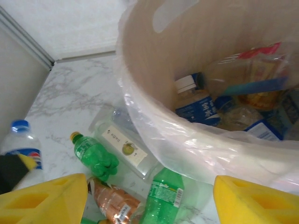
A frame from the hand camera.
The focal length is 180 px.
Q1. Would you say the thin plastic liner at (201, 145) is left or right of the gripper?
A1. Right.

Q2. What's the distance to the thin plastic liner at (201, 145) from the camera position? I need it in cm.
A2. Approx. 10.4 cm.

Q3. The distance from the gripper fingertips to the green bottle at (163, 196) is what? I need it in cm.
A3. Approx. 24.8 cm.

Q4. What is the up/down distance the TCP must travel in the tool frame to align with the thin plastic liner at (201, 145)? I need it in cm.
A4. Up by 1.2 cm.

Q5. I want to point straight at the bin at (187, 46). In my camera view, up or down?
A5. Up.

Q6. Robot, how far forward along the tool axis is the bin at (187, 46) from your fingertips? I need it in cm.
A6. Approx. 23.6 cm.

Q7. Which way should the end effector shift to line up with the bin at (187, 46), left or right?
A7. Right.

